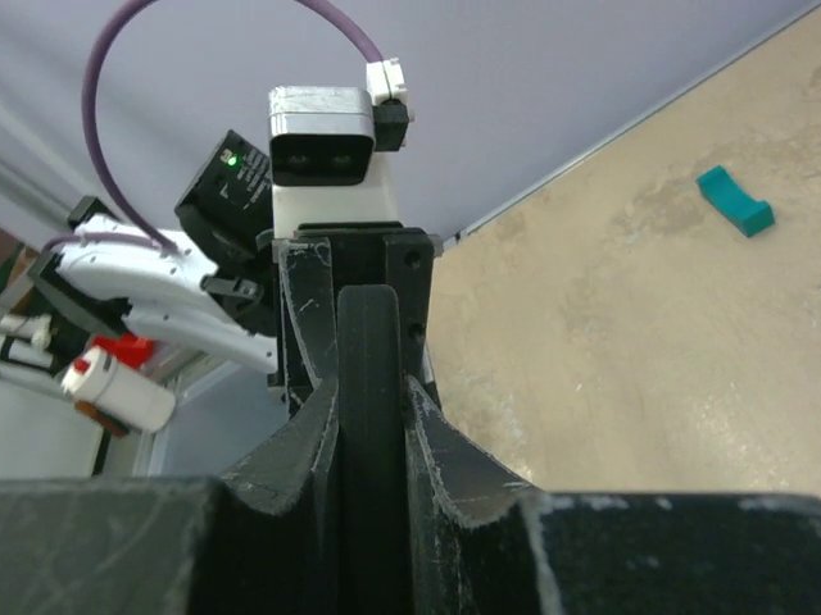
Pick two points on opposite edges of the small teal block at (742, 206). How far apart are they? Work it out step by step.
Real size: about 7.6 cm
Edge pixels: (705, 172), (765, 227)
Size in pixels = sqrt((765 - 705)^2 + (227 - 172)^2) = 81 px
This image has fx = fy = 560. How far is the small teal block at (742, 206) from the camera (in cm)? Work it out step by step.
Distance from the camera = focal length * real size / size in pixels = 560 * 7.6 / 81 = 52.5 cm
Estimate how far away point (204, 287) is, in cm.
39.6
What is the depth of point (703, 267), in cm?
50.2
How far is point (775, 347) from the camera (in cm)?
42.6
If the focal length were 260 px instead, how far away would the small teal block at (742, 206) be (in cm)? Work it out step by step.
Distance from the camera = focal length * real size / size in pixels = 260 * 7.6 / 81 = 24.4 cm
